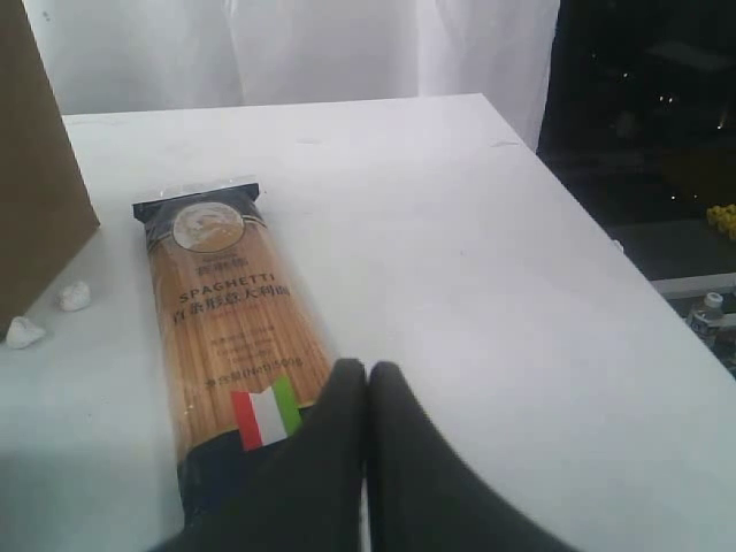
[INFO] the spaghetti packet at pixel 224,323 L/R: Left.
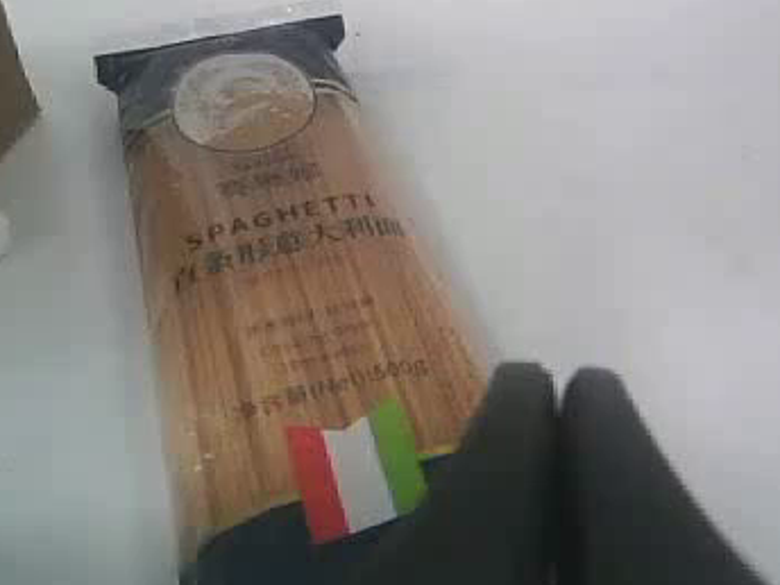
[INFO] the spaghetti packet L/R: Left.
